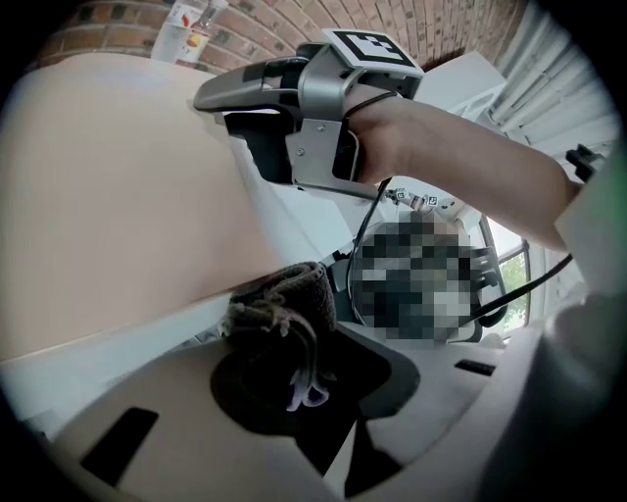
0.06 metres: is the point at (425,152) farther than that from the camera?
Yes
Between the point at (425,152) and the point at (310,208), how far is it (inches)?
~8.4 inches
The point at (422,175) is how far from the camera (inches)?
~3.4 inches
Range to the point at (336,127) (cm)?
~8.1 centimetres
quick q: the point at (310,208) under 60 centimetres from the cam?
Yes
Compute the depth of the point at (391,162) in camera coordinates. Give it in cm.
~8.9 centimetres
